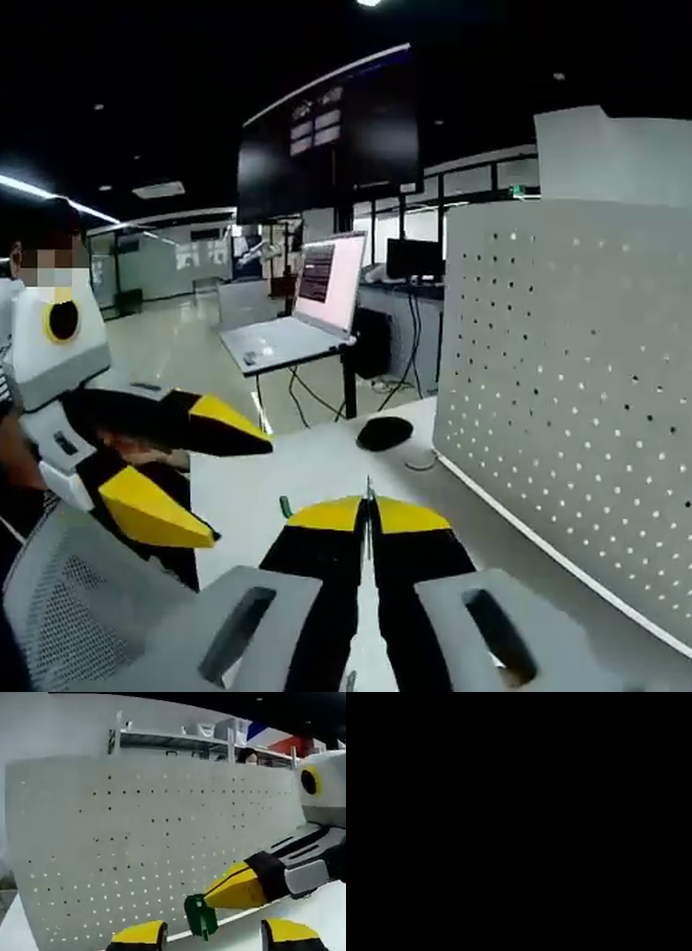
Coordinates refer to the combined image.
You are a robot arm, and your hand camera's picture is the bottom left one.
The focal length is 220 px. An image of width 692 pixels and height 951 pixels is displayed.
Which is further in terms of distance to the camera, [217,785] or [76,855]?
[217,785]

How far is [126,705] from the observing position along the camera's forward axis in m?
2.753

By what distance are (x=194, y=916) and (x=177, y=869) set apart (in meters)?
0.248

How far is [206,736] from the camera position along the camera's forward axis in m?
2.694

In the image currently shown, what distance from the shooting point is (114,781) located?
1.167ft

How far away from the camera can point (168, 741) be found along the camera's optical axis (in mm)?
2658

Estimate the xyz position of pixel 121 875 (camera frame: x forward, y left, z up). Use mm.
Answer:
(372, 94, -94)

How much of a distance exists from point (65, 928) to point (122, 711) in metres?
3.009

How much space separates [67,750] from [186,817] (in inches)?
105.12

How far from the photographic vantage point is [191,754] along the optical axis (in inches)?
124.70

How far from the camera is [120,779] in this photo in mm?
359

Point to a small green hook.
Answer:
(201, 917)

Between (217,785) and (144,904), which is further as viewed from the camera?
(217,785)

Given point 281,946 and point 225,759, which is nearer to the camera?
point 281,946

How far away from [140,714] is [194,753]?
1.008 meters

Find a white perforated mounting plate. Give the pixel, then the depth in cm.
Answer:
(138, 844), 38.0 cm

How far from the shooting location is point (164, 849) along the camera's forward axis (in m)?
0.399

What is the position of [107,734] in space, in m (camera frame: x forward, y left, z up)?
(2.692, 0.919, 1.148)

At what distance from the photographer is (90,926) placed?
13.90 inches
